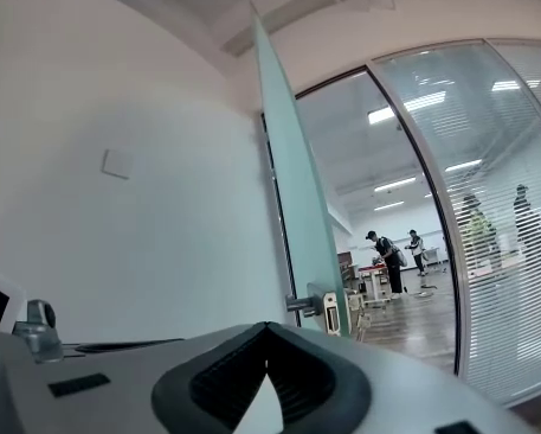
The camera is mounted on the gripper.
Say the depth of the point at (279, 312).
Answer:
99.8 centimetres.
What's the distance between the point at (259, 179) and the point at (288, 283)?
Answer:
72.6 centimetres.
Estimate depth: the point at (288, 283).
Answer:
109.2 centimetres.
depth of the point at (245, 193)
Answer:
103.8 centimetres.
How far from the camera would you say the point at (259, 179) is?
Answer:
123.0 centimetres.
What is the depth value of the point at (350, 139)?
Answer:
349.2 centimetres.
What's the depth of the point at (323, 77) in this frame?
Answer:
114.0 centimetres.
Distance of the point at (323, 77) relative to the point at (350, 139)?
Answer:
275.8 centimetres.
